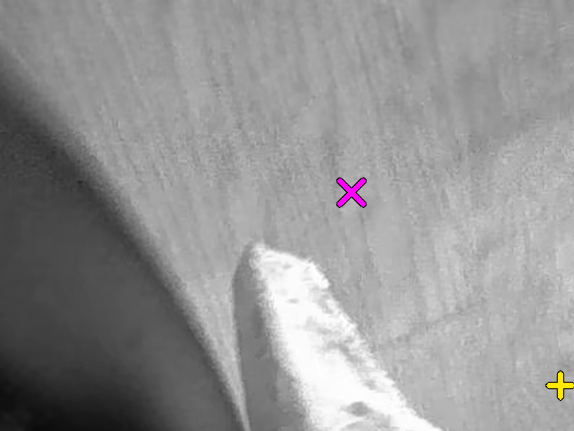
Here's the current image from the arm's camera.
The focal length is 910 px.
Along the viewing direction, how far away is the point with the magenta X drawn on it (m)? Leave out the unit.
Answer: 0.51
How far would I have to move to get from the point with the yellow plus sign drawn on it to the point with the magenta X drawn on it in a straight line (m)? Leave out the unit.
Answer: 0.19
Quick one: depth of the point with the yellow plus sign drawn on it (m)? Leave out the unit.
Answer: 0.58
